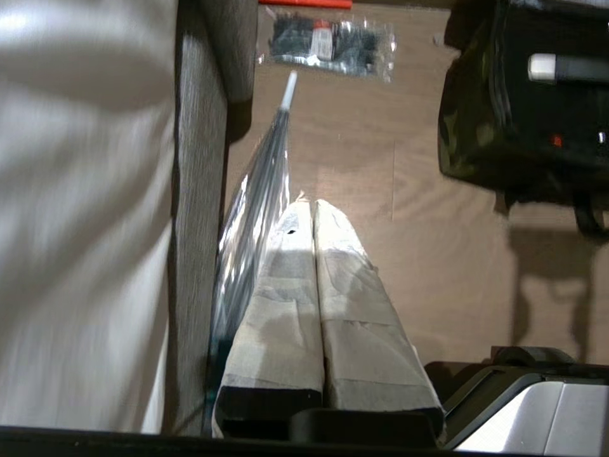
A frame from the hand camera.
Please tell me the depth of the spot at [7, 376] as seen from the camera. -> Roughly 13.2 centimeters from the viewpoint.
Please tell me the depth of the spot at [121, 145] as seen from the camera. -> Roughly 21.2 centimeters from the viewpoint.
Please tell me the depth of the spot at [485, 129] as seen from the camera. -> Roughly 56.1 centimeters from the viewpoint.
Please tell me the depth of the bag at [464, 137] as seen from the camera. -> Roughly 62.1 centimeters from the viewpoint.
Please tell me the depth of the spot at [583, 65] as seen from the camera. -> Roughly 54.7 centimeters from the viewpoint.
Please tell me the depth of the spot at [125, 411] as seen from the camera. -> Roughly 20.7 centimeters from the viewpoint.
